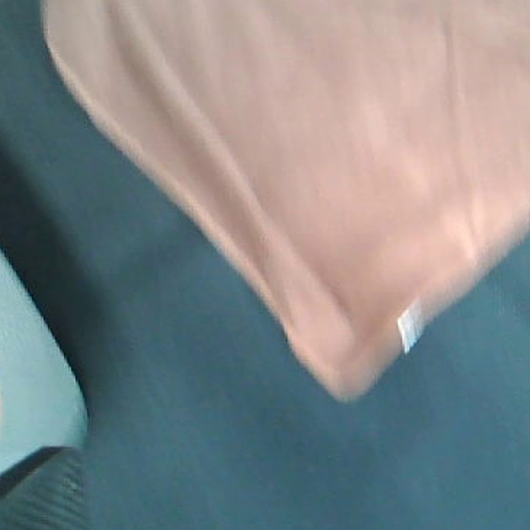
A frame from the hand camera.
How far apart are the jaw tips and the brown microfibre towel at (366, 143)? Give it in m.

0.374 m

